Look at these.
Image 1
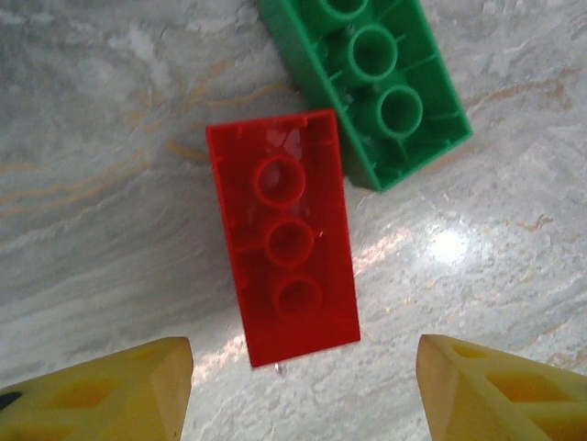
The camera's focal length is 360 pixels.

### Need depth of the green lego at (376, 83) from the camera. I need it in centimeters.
9 centimeters.

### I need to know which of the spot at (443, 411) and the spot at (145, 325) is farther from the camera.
The spot at (145, 325).

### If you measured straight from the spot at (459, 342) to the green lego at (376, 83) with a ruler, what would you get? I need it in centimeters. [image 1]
7 centimeters.

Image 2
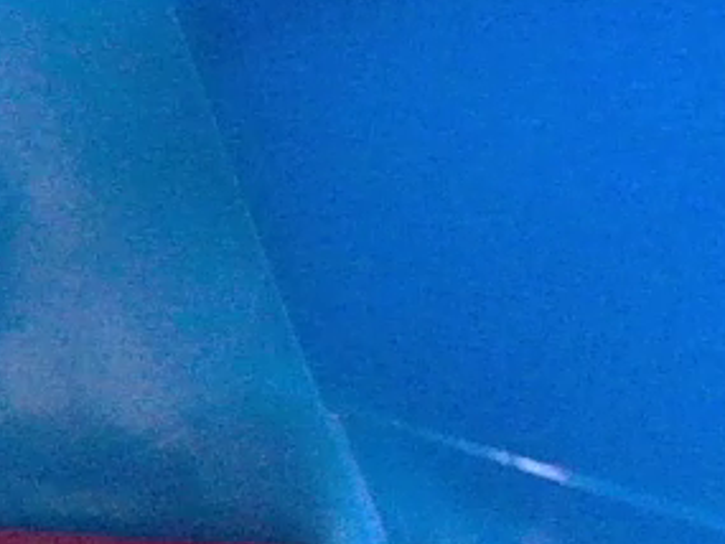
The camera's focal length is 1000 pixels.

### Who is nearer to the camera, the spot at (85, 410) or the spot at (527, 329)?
The spot at (527, 329).

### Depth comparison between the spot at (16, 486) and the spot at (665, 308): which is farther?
The spot at (16, 486).

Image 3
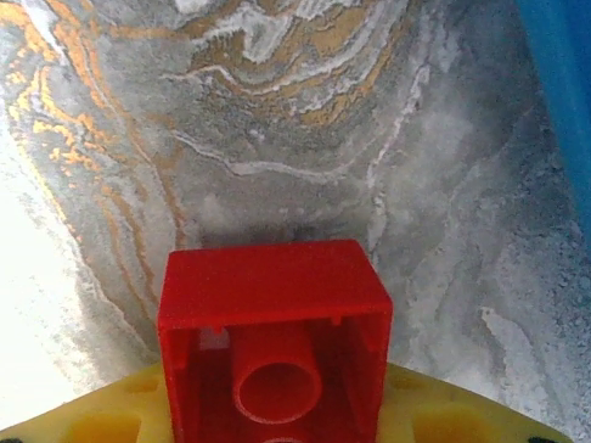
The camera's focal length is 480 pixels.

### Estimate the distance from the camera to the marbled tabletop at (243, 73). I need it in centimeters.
7 centimeters.

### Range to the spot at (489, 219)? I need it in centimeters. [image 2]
9 centimeters.

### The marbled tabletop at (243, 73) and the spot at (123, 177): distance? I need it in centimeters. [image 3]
3 centimeters.

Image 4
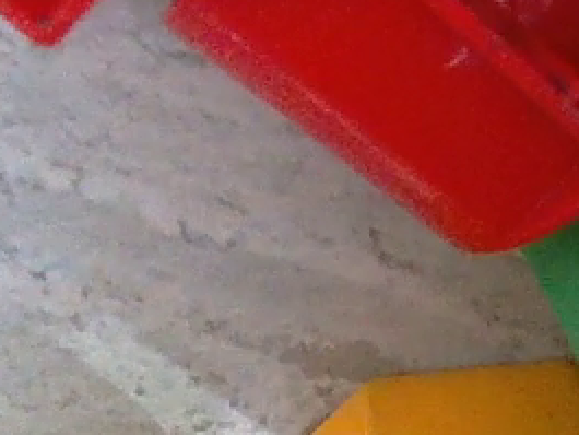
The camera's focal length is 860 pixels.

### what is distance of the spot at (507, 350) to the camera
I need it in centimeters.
9 centimeters.

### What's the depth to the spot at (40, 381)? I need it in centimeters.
9 centimeters.

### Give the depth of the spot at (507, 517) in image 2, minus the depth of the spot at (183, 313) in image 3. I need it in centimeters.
4 centimeters.

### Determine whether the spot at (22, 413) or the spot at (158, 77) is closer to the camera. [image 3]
The spot at (158, 77).

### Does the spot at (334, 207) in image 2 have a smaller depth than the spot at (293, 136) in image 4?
No.

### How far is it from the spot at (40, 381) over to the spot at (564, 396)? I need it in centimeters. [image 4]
5 centimeters.

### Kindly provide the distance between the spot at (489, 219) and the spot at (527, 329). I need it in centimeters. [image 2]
1 centimeter.

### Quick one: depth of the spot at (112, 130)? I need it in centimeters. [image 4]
8 centimeters.

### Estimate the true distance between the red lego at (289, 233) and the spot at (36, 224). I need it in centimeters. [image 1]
7 centimeters.

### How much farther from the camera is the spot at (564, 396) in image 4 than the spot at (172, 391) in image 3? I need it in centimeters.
2 centimeters.

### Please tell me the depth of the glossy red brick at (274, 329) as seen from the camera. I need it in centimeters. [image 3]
7 centimeters.

